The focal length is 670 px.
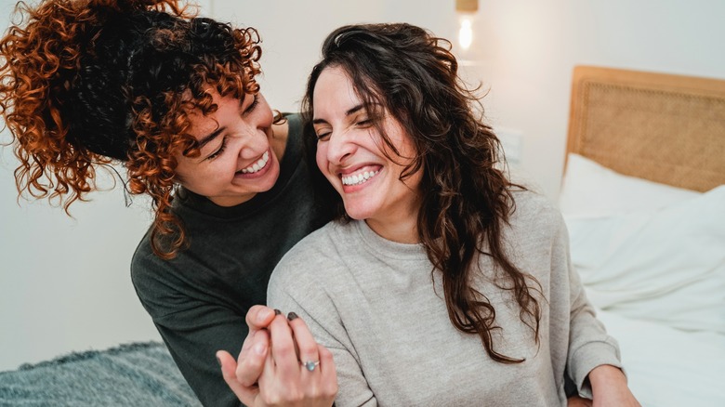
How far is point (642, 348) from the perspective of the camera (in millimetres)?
1726

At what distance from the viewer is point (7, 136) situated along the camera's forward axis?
2.05 meters

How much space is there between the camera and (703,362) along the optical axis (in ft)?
5.45

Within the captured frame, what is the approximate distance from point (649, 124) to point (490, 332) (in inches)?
53.9

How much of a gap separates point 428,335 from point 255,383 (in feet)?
1.28

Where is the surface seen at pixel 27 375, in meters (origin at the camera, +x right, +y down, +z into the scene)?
(-0.83, 0.43, 1.64)

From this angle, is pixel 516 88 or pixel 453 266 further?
pixel 516 88

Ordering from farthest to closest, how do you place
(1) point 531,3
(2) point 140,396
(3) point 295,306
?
(1) point 531,3 > (2) point 140,396 > (3) point 295,306

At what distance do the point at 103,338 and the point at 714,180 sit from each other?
2.14m

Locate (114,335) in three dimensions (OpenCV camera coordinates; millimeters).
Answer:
(-890, 476, 2393)

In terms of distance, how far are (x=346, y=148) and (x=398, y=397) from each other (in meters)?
0.45

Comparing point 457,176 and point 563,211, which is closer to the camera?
point 457,176

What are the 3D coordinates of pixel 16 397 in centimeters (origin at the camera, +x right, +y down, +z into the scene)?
(-80, 45, 155)

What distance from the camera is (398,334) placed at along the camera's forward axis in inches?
47.4

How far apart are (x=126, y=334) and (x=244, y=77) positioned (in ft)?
4.98

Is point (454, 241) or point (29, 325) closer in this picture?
point (454, 241)

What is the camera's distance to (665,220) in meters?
1.96

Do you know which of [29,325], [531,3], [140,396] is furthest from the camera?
[531,3]

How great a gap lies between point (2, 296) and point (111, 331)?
0.40 metres

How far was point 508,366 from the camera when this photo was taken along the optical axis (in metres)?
1.23

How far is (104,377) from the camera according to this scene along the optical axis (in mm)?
1655

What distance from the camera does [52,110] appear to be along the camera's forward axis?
1.19 m

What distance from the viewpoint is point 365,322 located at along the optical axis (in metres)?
1.20
